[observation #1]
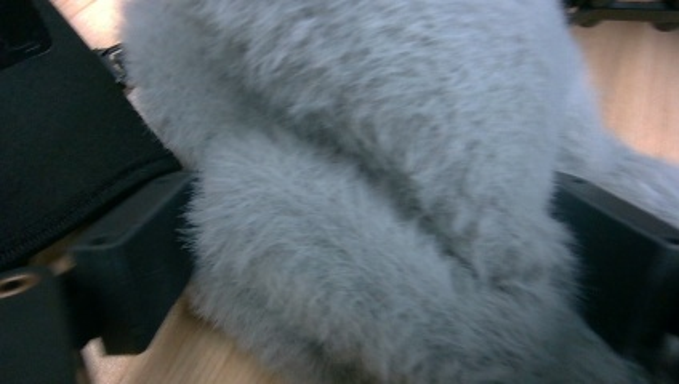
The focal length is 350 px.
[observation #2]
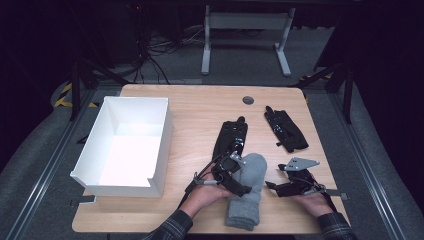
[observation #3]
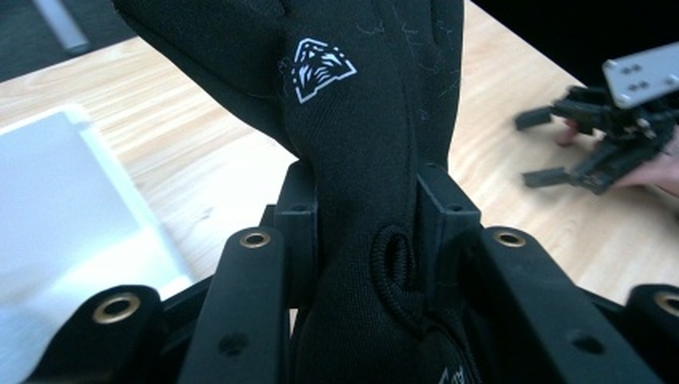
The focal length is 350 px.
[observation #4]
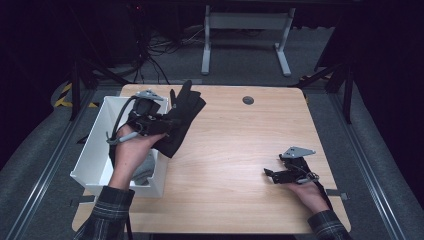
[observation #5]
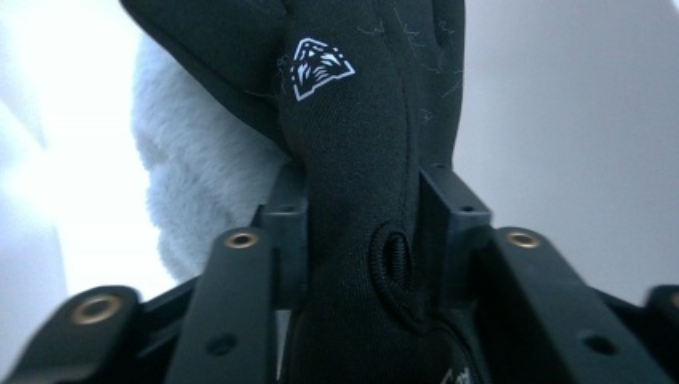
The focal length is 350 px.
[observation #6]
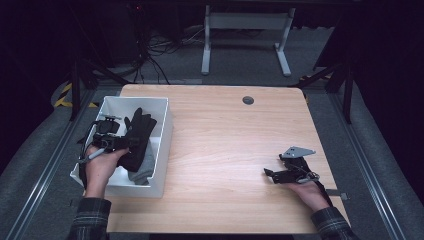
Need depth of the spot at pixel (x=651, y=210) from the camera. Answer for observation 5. 267 millimeters
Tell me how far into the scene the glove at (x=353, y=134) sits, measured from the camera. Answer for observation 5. 88 millimeters
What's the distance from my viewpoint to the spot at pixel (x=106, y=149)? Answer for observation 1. 86 millimeters
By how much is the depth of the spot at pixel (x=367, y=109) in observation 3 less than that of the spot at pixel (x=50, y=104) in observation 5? 85 millimeters
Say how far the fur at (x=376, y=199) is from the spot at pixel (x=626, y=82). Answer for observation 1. 177 millimeters
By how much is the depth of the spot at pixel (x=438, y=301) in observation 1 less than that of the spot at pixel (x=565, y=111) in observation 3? 318 millimeters
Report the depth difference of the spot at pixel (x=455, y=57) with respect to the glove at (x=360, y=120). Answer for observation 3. 36 millimeters
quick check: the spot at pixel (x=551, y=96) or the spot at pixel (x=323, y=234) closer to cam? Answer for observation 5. The spot at pixel (x=323, y=234)
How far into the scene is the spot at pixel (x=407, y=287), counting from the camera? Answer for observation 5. 83 millimeters
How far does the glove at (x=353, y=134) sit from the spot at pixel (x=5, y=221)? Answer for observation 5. 172 millimeters
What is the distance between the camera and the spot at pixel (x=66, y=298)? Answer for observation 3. 264 millimeters
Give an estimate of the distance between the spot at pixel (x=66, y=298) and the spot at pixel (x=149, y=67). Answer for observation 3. 254 millimeters
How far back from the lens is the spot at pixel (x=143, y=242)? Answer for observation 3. 293 millimeters
